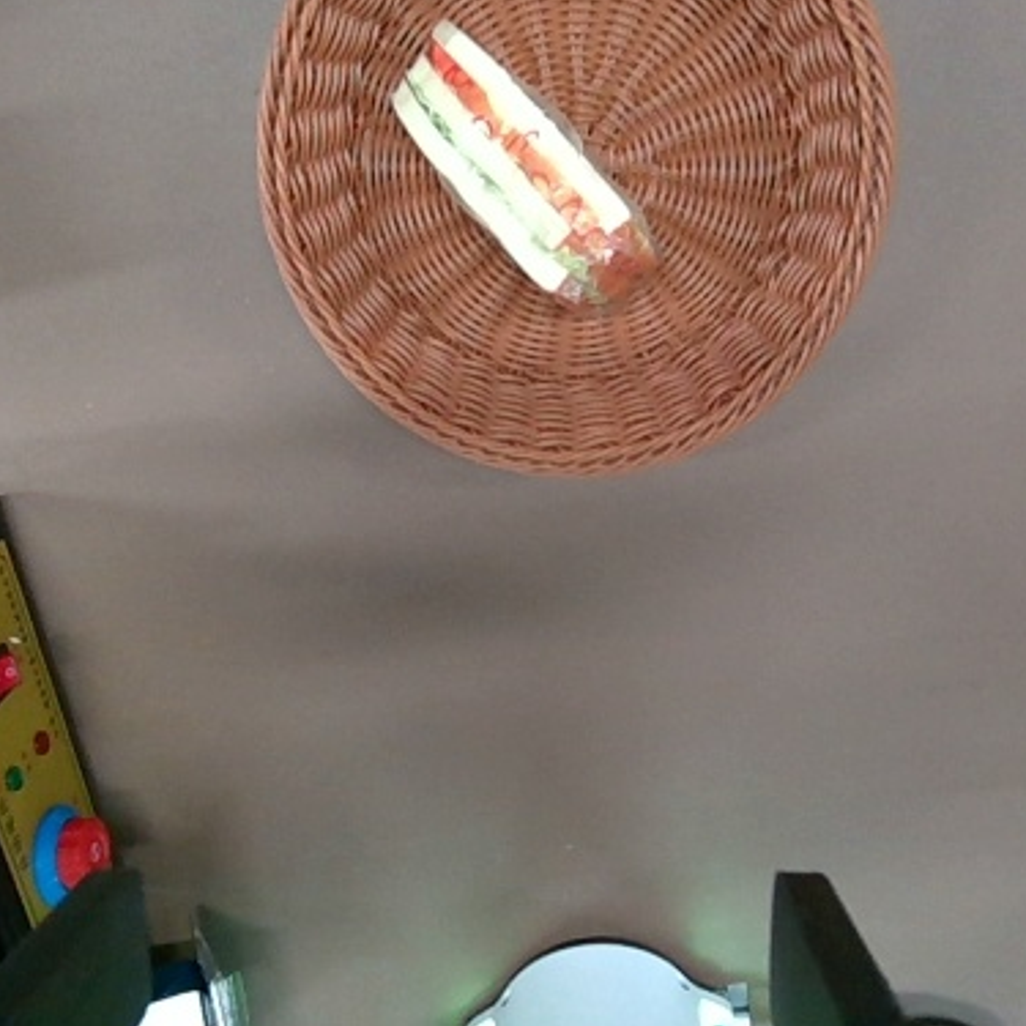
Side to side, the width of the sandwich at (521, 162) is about 2.0 inches.
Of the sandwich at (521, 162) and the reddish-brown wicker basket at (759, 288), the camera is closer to the sandwich.
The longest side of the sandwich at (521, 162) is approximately 5.9 inches.
